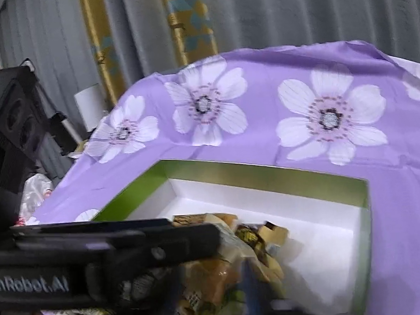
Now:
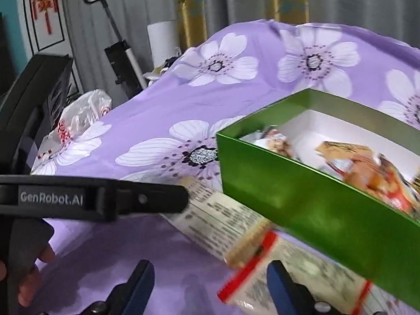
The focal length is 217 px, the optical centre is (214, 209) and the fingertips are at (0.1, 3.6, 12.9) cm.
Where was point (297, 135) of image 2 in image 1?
[165, 205]
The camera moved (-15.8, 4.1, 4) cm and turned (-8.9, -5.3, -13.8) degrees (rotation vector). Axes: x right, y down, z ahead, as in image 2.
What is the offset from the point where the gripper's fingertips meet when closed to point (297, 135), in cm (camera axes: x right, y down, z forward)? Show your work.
Match in image 1: (165, 205)
Lens distortion: too large to triangulate
Depth ≈ 27.5 cm
Right of the camera ≈ 11.6 cm
Down from the camera ≈ -10.4 cm
Offset = (right, down, depth) - fingertips = (11.6, -10.4, 27.5) - (0.1, 3.6, 12.9) = (11.5, -14.0, 14.6) cm
Is that point where the fingertips would close? no
